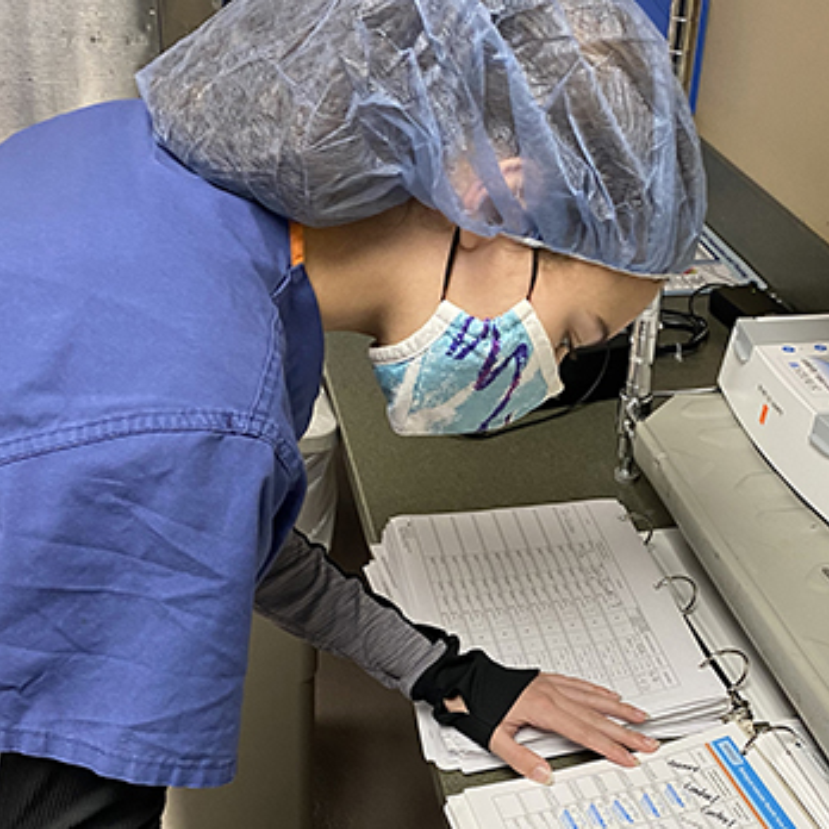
Question: I'd like to know the width of the printed form at (553, 606).
Answer: 22 cm

Question: Compute the norm of the vector from the patterned face mask at (468, 370) to the printed form at (553, 606).
Answer: 29 cm

Question: camera to the patterned face mask at (468, 370) distance pls
Answer: 106 cm

